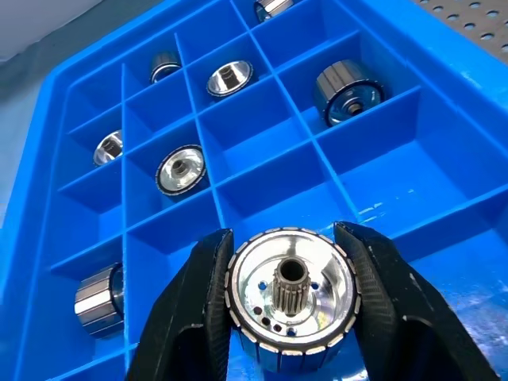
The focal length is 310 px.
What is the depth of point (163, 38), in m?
0.241
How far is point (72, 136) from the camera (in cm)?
22.5
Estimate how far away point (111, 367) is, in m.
0.126
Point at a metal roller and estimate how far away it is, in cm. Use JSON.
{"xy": [291, 298], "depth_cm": 8.3}
